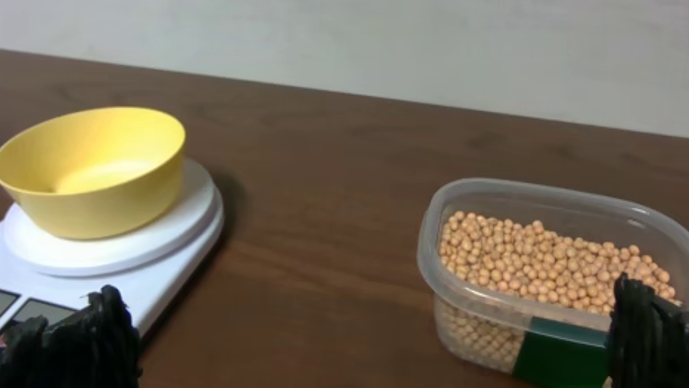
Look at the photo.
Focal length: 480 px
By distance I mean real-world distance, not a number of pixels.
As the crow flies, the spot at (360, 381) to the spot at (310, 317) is 6 centimeters.
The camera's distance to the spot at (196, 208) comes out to 35 centimeters.
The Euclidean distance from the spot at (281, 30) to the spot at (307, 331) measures 42 centimeters.
